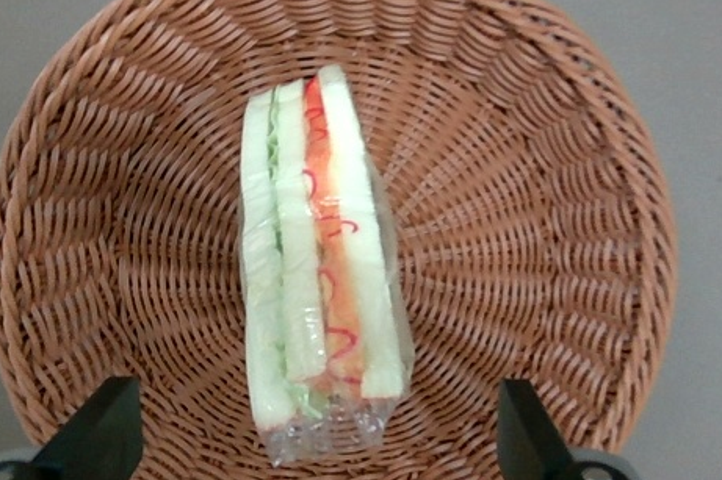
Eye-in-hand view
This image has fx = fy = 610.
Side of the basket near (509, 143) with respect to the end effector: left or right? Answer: Hmm, right.
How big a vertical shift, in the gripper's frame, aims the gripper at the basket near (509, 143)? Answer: Moving 5.5 cm up aligns it.
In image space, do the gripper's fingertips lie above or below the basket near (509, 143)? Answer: In the photo, the gripper's fingertips are below the basket near (509, 143).
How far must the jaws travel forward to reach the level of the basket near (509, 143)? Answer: Looks like 14.1 cm.
